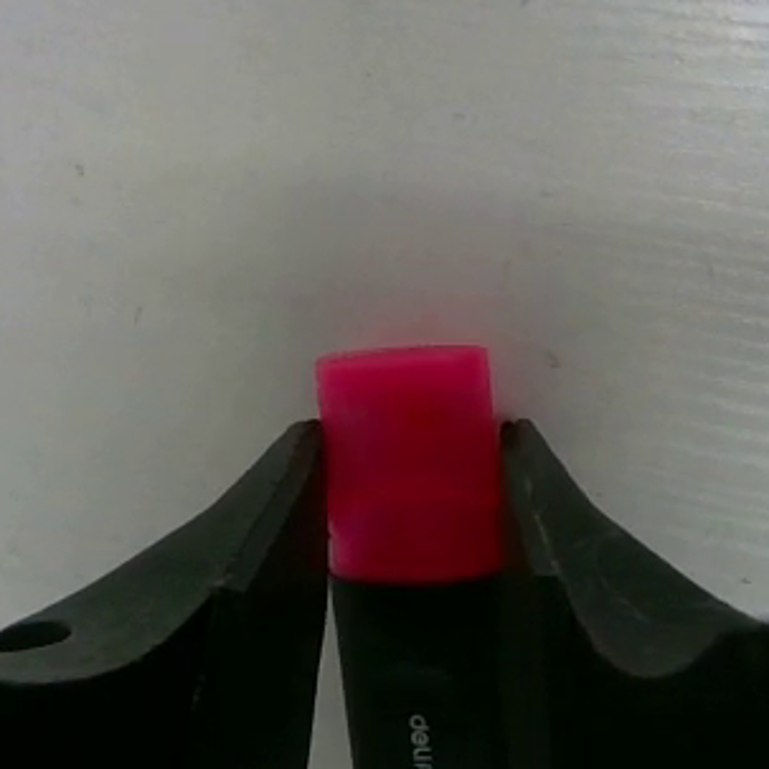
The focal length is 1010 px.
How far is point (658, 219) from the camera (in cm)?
14.3
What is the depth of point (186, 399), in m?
0.162
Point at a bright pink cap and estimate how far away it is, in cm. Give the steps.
Pixel: (404, 488)
Endpoints: (403, 349), (422, 584)
Size in pixels = √((422 - 403)² + (584 - 349)²) = 236 px
True size ≈ 3.2 cm
Distance from the camera = focal length × true size / size in pixels = 1010 × 3.2 / 236 = 13.7 cm
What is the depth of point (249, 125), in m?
0.153
